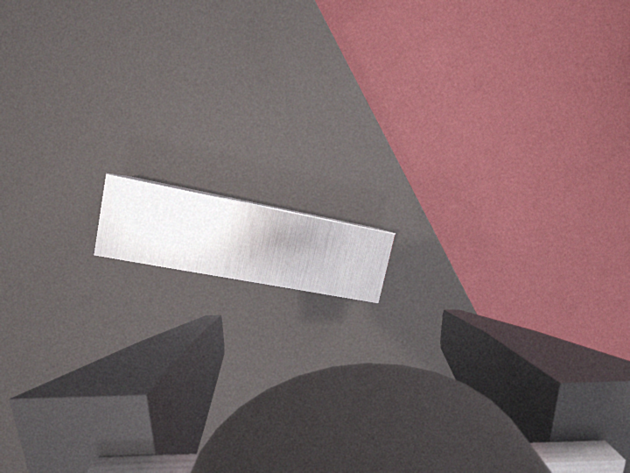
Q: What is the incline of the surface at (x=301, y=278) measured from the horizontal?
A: 0°
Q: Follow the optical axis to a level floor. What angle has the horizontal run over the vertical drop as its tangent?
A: 11°
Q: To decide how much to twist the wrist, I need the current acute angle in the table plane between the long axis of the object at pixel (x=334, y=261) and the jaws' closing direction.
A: 13°
